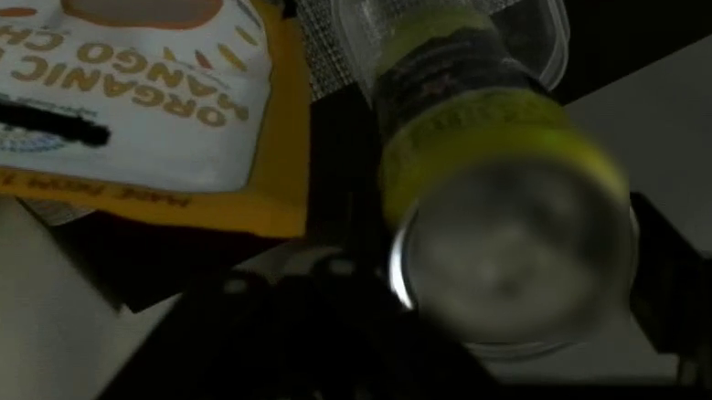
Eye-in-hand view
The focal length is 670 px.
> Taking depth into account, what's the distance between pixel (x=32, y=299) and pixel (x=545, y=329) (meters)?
0.271 m
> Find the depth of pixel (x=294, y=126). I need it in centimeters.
20.8 cm
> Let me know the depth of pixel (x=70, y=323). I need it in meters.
0.349 m
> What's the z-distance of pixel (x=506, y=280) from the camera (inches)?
5.7 in
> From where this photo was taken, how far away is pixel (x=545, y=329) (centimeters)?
14.7 cm
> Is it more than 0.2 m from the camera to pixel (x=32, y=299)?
yes
